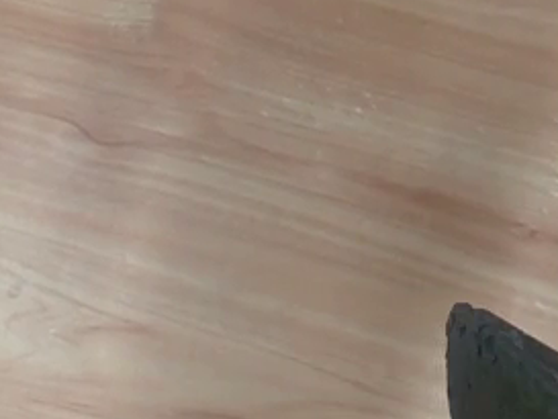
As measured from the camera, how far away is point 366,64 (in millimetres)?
295

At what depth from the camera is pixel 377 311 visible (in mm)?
298

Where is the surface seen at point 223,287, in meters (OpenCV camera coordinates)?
(-0.020, 0.027, 0.304)

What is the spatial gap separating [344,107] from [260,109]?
0.092 feet

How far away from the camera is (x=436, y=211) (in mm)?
295

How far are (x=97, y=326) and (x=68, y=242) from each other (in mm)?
32

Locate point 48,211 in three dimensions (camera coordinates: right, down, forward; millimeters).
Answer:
(-84, 1, 311)

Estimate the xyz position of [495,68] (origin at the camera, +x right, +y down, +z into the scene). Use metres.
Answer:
(0.069, -0.045, 0.290)

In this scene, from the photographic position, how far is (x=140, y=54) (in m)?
0.304

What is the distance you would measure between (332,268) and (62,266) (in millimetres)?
96

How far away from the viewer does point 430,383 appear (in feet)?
0.975

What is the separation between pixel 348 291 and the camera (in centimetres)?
29.9

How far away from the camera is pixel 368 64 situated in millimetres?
295

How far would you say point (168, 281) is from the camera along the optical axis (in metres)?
0.307

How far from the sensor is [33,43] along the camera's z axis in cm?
30.9
